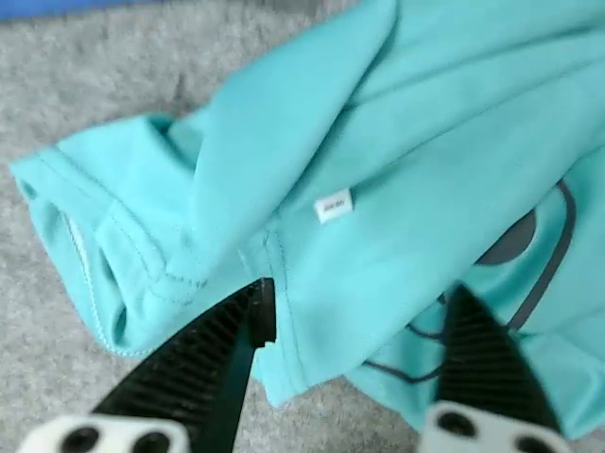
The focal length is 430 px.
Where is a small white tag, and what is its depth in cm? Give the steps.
Position in the image: (333, 204)
Edge pixels: (316, 213), (350, 198)
Size in the image = sqrt((350 - 316)^2 + (213 - 198)^2) = 37 px
Real size: about 1.4 cm
Distance = focal length * real size / size in the image = 430 * 1.4 / 37 = 16.3 cm
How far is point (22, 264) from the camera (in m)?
0.200
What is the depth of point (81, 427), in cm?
7.4
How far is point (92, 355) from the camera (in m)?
0.213
